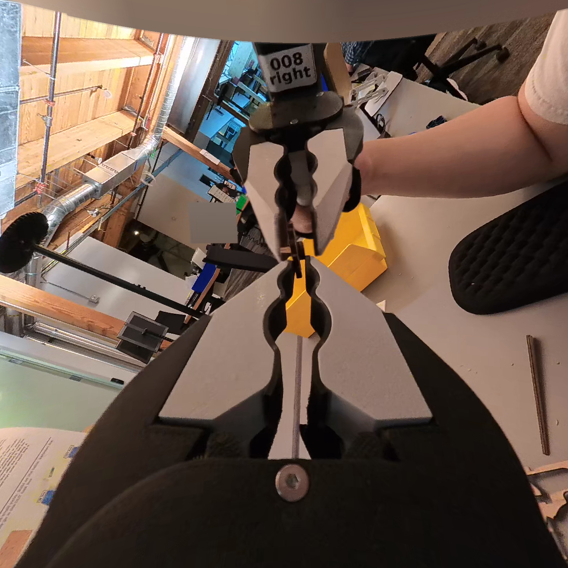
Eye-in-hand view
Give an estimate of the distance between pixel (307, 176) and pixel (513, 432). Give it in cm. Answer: Close to 29.5cm.
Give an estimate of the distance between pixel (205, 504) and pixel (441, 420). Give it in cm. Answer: Close to 5.1cm.
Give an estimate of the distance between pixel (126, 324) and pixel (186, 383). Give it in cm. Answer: Close to 251.1cm.
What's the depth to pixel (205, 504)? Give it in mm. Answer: About 48mm from the camera.
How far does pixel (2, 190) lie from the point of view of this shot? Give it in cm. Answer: About 255.9cm from the camera.
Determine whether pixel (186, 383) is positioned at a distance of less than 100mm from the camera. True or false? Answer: true
